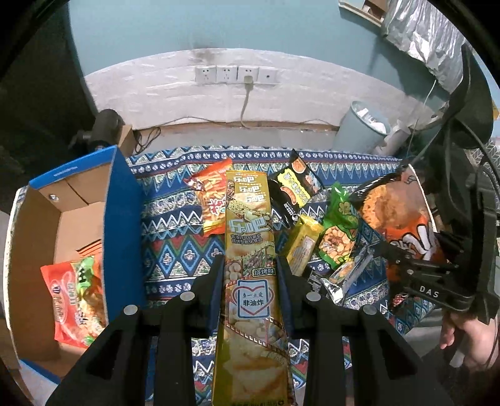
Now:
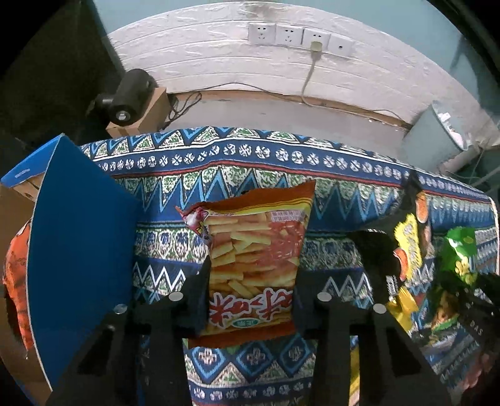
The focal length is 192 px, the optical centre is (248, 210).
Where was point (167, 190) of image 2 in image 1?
[159, 181]
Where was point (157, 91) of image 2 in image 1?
[125, 128]
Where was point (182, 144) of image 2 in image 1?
[164, 157]
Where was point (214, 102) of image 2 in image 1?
[171, 135]
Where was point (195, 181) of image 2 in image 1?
[175, 174]
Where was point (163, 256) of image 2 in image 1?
[160, 212]
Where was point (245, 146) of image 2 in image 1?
[198, 154]
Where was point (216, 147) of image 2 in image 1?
[184, 156]
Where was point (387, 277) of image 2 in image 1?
[284, 204]
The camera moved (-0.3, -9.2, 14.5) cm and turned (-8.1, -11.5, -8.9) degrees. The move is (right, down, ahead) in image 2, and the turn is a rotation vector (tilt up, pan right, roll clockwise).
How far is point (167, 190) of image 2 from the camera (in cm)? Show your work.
In image 1: (159, 181)
Lens distortion: too large to triangulate
Depth by eye: about 16.6 cm
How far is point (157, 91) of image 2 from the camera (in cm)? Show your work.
In image 1: (125, 128)
Lens distortion: too large to triangulate
Depth by eye: about 58.7 cm
